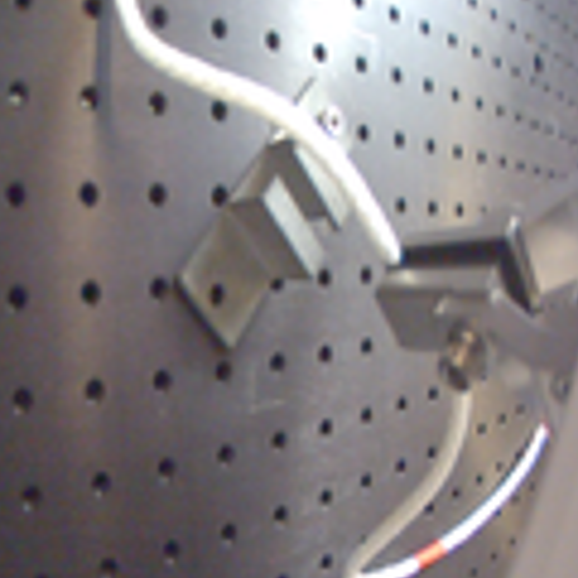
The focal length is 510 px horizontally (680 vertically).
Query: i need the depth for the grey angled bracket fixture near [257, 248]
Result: 0.188 metres or so.
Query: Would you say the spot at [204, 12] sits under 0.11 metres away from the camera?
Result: Nope.
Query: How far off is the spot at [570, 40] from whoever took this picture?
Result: About 0.375 metres from the camera.
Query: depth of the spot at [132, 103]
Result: Roughly 0.165 metres.
